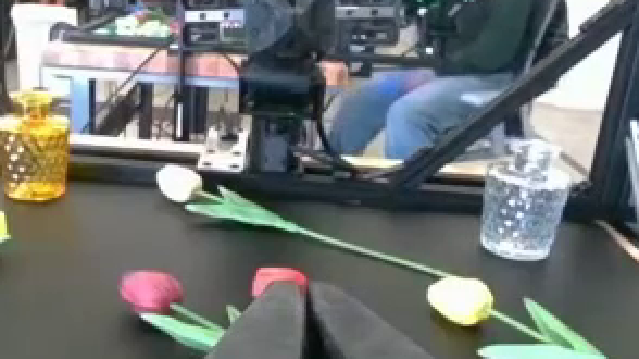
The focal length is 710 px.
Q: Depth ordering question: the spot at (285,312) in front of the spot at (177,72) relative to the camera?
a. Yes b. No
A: a. Yes
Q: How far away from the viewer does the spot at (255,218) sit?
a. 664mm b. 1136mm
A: a. 664mm
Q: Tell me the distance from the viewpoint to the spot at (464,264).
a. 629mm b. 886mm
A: a. 629mm
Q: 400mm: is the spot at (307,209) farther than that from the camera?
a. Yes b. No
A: a. Yes
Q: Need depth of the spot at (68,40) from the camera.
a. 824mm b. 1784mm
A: b. 1784mm
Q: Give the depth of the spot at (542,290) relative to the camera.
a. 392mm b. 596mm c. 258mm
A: b. 596mm
